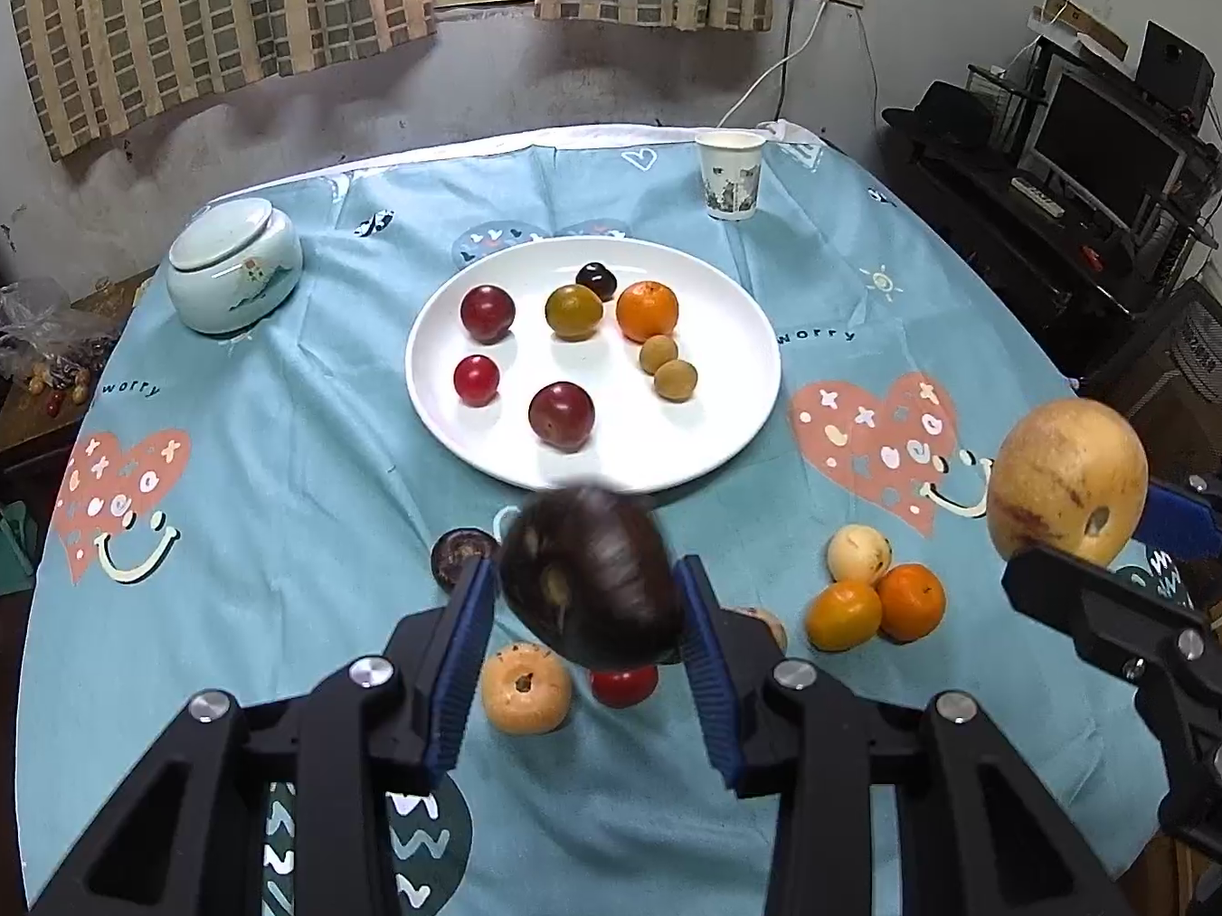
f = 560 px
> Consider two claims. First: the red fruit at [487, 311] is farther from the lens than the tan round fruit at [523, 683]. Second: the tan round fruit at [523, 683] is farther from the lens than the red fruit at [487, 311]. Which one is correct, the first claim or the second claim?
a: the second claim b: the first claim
b: the first claim
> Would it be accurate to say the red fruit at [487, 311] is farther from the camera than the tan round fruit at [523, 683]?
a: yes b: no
a: yes
